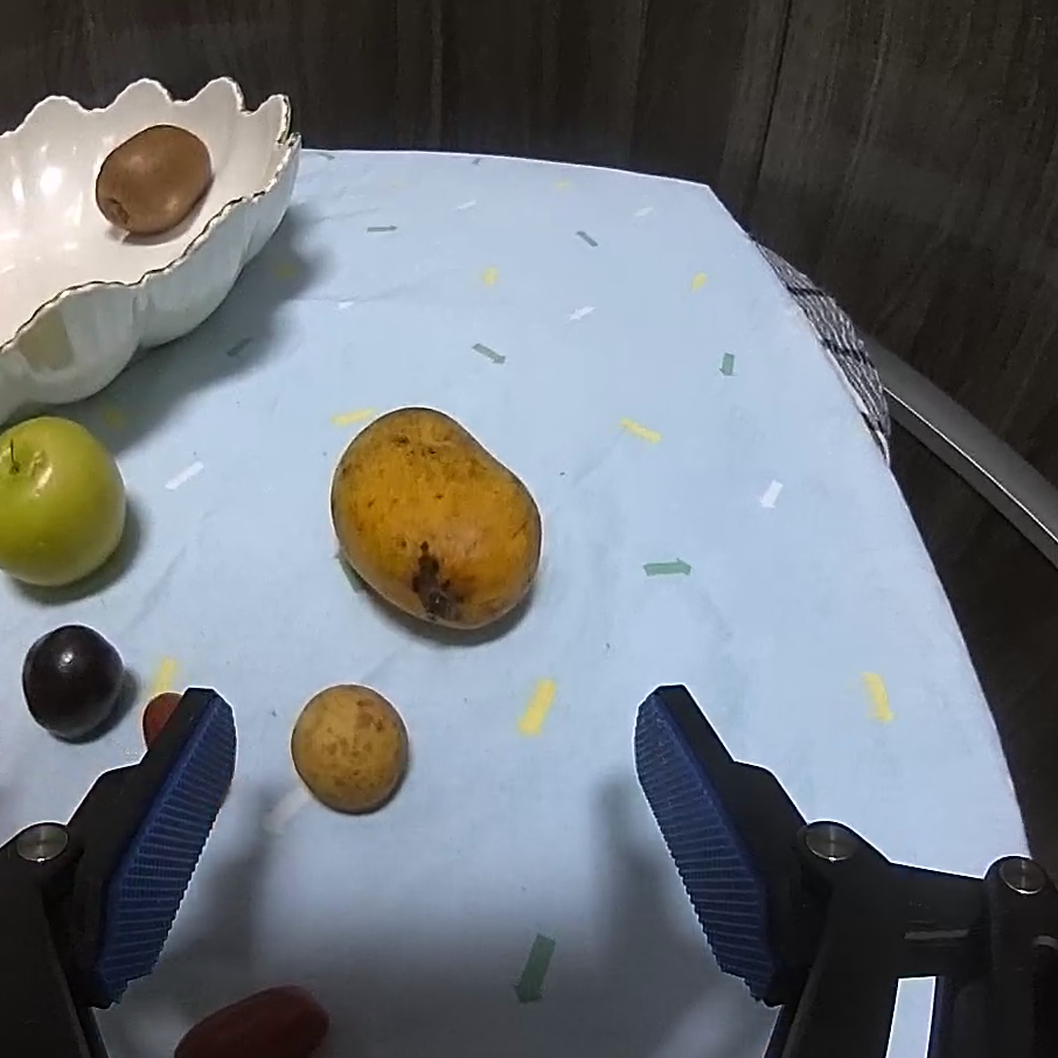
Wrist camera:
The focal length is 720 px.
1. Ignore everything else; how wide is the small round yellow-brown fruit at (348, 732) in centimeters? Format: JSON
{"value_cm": 2.5}
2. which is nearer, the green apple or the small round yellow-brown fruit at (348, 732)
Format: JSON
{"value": "small round yellow-brown fruit"}
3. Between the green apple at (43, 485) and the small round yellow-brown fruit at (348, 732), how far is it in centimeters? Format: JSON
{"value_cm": 10.5}
